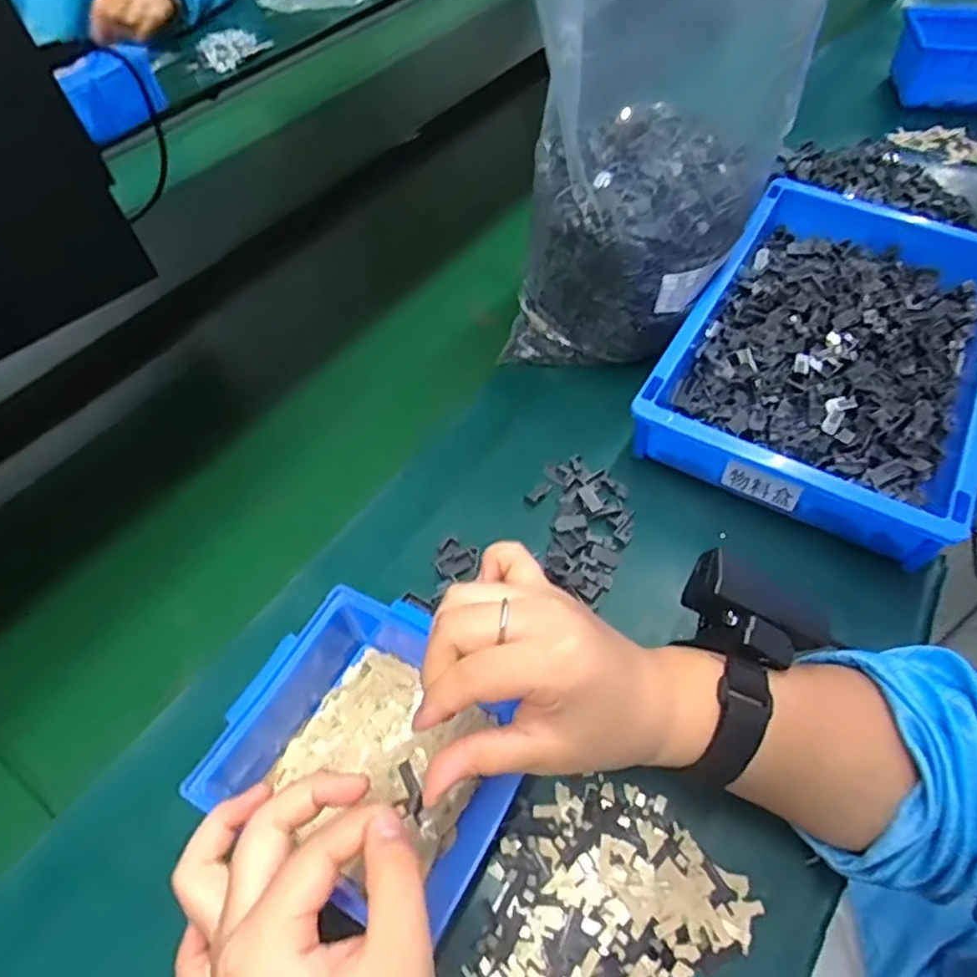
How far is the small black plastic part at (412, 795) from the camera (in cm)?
27.5
